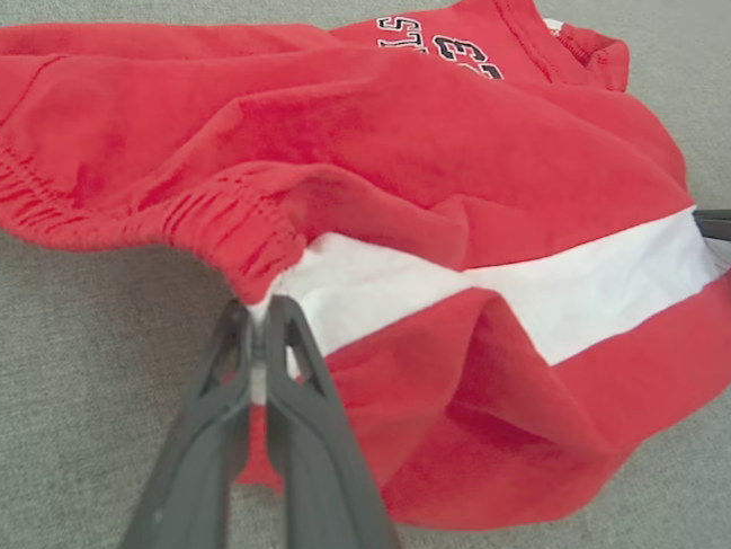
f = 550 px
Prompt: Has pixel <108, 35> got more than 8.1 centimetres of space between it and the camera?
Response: Yes

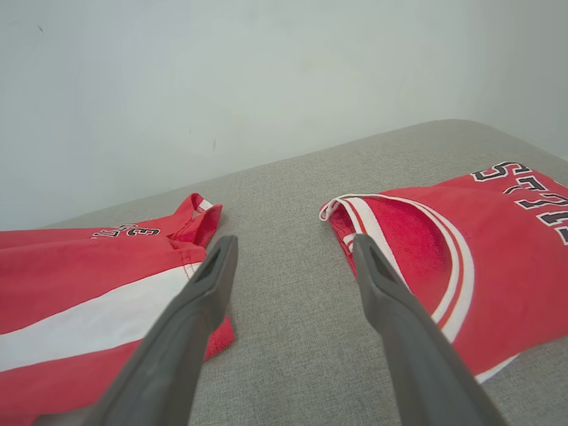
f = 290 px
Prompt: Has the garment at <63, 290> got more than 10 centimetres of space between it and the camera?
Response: Yes

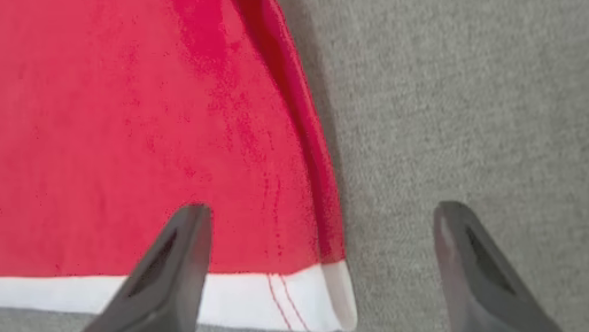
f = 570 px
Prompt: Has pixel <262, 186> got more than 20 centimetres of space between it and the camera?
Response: No

